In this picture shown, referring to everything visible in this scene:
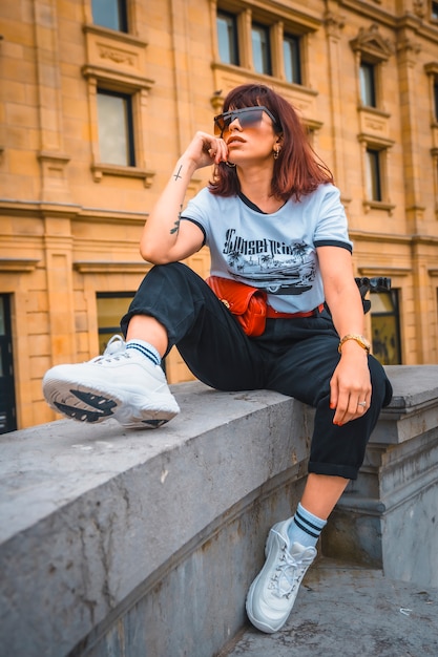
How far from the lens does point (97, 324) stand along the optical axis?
1074cm

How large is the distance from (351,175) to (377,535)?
14.6m

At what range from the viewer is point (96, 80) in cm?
1074

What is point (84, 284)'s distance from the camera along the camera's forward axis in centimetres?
1053

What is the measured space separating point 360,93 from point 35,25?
964 cm

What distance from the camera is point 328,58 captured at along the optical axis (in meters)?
15.0

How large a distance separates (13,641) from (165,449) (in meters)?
0.56

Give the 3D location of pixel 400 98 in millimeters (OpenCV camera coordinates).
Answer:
(5496, -6973, 17406)

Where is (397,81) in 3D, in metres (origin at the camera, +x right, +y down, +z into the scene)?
(5.39, -7.47, 17.38)

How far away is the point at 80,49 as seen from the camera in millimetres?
10562

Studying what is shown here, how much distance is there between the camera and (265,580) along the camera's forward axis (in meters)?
1.80

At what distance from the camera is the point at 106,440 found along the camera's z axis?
1547 millimetres

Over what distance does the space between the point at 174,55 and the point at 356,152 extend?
6.30 metres

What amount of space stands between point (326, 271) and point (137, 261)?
929 cm

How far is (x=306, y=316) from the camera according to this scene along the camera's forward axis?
2.31 metres

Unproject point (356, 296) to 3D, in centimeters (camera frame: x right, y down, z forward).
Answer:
(48, -11, 202)

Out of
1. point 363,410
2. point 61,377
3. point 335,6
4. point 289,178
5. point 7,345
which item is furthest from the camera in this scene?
point 335,6

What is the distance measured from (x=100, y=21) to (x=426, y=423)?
11438 mm

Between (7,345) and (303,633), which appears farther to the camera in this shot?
(7,345)

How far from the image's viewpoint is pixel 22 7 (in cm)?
982

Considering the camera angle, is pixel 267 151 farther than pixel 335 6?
No

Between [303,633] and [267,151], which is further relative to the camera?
[267,151]

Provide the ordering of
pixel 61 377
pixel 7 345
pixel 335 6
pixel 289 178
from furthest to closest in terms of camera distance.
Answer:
pixel 335 6, pixel 7 345, pixel 289 178, pixel 61 377
